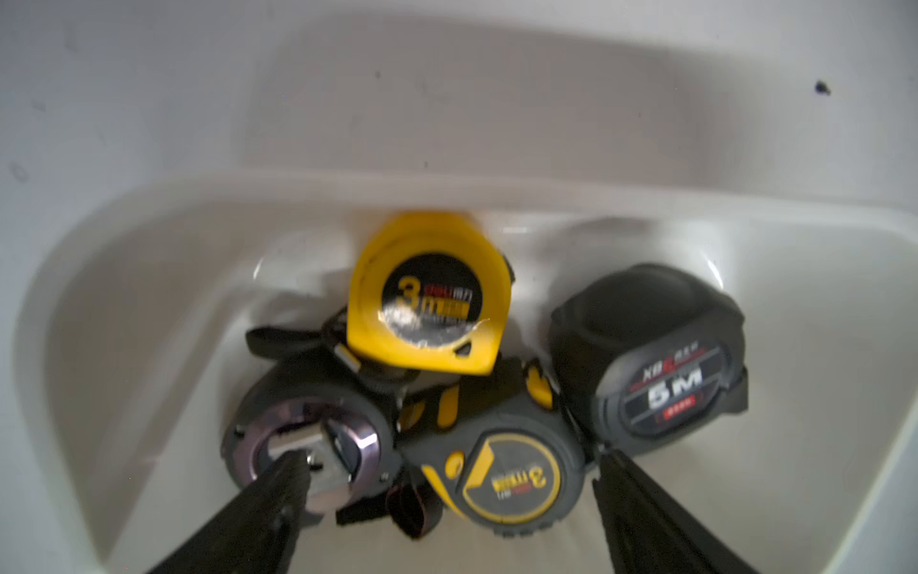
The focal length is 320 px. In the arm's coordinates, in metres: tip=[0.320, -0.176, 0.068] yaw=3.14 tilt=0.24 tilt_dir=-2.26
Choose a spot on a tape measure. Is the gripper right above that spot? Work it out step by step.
Tape measure: at (428, 303)
Where the gripper would land: (443, 407)
Offset right in the picture ≈ -0.005 m
Offset up in the picture ≈ 0.038 m
Picture right, in the arm's axes = (cos(yaw), sin(yaw)) = (cos(3.14), sin(3.14)) = (-1.000, 0.002)
Picture up, in the arm's axes = (-sin(yaw), cos(yaw)) = (-0.002, -1.000)
Move = offset right * picture right + offset up * picture up = -0.005 * (-1.000, 0.002) + 0.038 * (-0.002, -1.000) = (0.005, -0.038) m
Goal = tip + move = (0.320, -0.176) + (0.005, -0.038) = (0.325, -0.214) m
Distance to move = sqrt(0.005^2 + (-0.038)^2) = 0.038 m
Lined up (within 0.02 m)? 0.038 >= 0.02, so no
